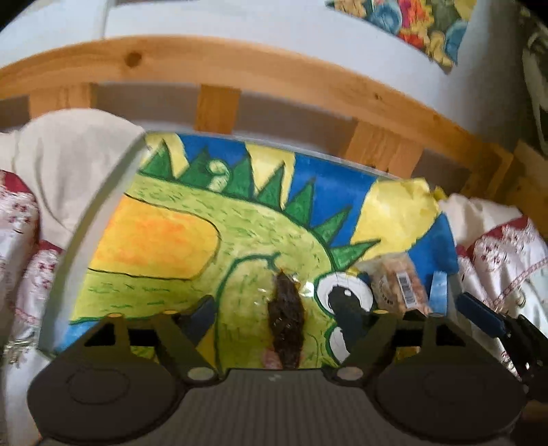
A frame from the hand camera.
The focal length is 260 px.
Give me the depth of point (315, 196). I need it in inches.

10.5 inches

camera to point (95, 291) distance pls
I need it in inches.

6.8 inches

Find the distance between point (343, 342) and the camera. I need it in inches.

7.5 inches

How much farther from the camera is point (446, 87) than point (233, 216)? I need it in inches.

2.3 inches

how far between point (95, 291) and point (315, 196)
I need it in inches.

9.3 inches

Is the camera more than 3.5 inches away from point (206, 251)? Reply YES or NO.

YES

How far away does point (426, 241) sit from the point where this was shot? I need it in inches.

9.8 inches

